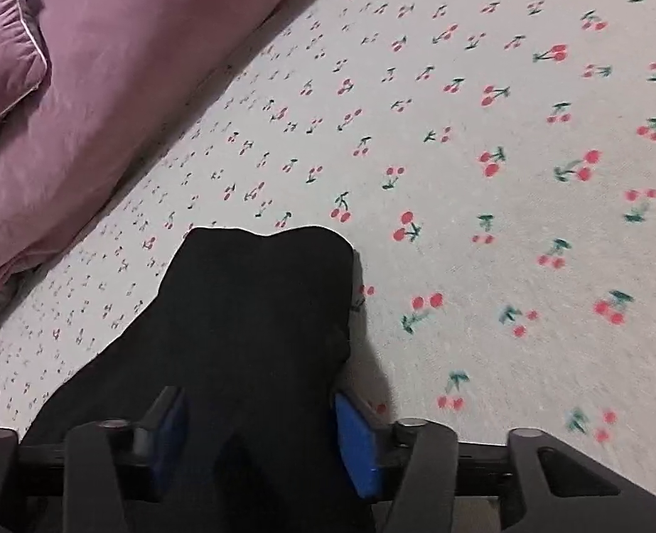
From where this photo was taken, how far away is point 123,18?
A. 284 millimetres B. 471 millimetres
B
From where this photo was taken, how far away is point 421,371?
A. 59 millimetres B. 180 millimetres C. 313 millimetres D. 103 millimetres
B
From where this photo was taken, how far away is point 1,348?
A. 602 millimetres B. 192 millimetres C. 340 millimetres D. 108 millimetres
A
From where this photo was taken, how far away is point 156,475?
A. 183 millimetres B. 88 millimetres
B
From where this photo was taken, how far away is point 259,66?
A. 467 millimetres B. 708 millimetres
A
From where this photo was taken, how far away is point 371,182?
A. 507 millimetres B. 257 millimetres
B
